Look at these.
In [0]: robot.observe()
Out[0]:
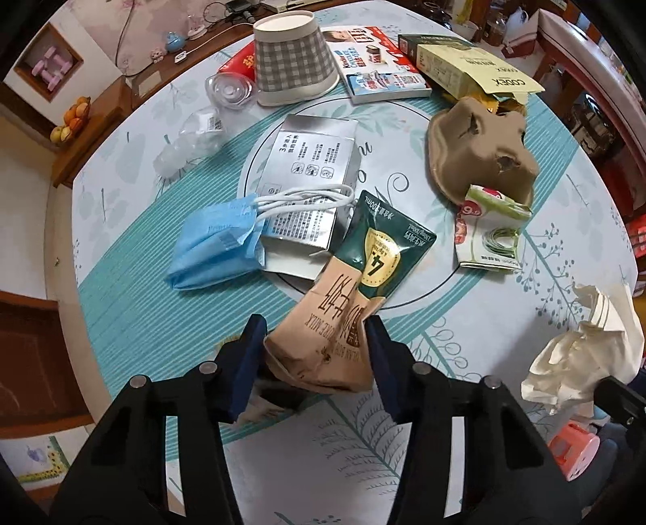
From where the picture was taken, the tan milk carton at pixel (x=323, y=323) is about eleven centimetres away.
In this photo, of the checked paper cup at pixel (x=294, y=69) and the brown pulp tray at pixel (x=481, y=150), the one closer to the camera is the brown pulp tray.
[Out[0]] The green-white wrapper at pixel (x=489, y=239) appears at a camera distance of seventeen centimetres.
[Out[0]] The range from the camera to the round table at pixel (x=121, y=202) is twenty-three centimetres.
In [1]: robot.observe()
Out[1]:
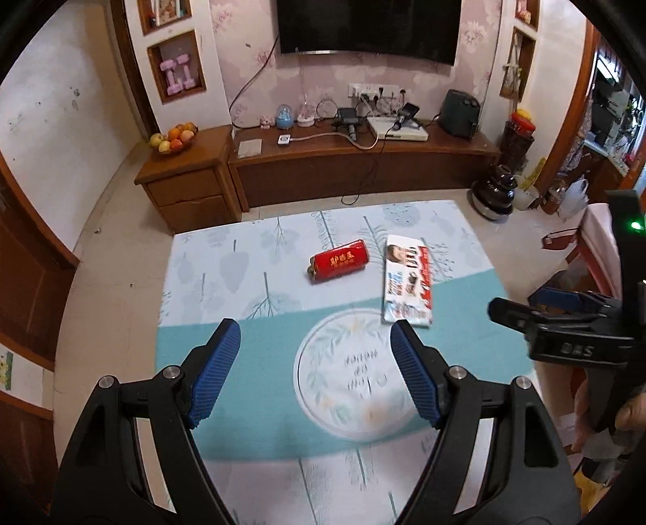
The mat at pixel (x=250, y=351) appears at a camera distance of thirty-eight centimetres.
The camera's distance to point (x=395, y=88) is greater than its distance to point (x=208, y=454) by one hundred twenty-one centimetres.
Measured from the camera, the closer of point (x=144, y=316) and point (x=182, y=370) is point (x=182, y=370).
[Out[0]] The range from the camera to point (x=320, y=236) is sixteen centimetres.
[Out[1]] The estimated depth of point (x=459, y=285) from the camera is forty-four centimetres.
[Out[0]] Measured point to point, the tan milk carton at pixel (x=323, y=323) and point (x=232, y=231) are eight centimetres apart.
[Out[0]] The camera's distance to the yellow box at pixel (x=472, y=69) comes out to fifteen centimetres.
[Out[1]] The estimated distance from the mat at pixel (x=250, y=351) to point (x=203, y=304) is thirteen centimetres.
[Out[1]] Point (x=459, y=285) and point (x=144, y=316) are one hundred fifty-three centimetres apart.
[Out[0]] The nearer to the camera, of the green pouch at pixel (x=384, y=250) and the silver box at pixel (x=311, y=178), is the green pouch.
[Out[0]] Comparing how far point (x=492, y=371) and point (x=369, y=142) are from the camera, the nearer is point (x=492, y=371).
